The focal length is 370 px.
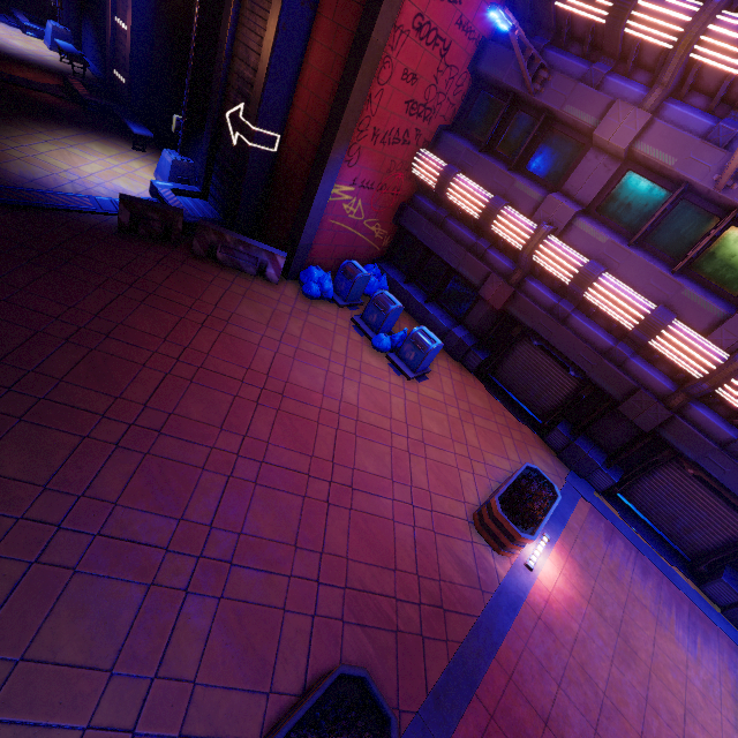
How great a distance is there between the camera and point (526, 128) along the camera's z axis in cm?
1055

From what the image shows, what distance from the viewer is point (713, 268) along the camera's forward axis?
8602 mm

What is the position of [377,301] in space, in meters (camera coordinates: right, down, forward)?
(0.26, -2.04, 11.15)

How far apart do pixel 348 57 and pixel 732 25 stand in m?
7.46

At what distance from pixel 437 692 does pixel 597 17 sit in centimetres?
1345

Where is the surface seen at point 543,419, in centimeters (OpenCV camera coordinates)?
(556, 160, 1174)

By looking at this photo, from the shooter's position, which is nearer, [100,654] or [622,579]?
[100,654]

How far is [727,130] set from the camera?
768 centimetres

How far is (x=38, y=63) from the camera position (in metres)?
15.6

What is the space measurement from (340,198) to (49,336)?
7.88m

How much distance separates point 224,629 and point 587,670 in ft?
20.6

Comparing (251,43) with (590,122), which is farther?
(251,43)

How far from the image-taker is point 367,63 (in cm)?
837

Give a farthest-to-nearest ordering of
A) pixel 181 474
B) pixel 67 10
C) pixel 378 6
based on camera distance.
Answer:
pixel 67 10, pixel 378 6, pixel 181 474

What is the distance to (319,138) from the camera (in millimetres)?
9781

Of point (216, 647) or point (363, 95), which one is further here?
point (363, 95)

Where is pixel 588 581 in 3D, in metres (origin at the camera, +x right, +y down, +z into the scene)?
(4.76, 4.61, 8.00)

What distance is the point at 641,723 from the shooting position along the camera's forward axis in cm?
621

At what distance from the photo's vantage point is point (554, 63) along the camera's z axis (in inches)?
373

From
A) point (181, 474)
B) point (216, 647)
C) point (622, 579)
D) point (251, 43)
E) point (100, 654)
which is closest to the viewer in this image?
point (100, 654)

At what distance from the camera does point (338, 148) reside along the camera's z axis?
944cm

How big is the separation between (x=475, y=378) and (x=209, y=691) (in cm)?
1028

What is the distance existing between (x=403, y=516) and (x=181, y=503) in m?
3.91
